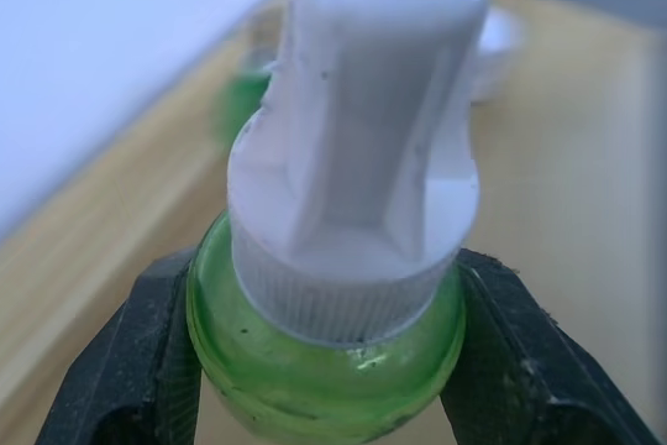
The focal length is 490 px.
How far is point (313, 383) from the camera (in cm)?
6.2
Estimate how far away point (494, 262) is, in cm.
7.7
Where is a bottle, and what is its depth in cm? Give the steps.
Position in the image: (326, 314)
Edges: (228, 175), (477, 201)
Size in the image = √((477 - 228)² + (201 - 175)²) = 250 px
Actual size ≈ 3.0 cm
Depth = focal length · actual size / size in the image = 490 · 3.0 / 250 = 5.9 cm
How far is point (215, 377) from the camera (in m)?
0.068
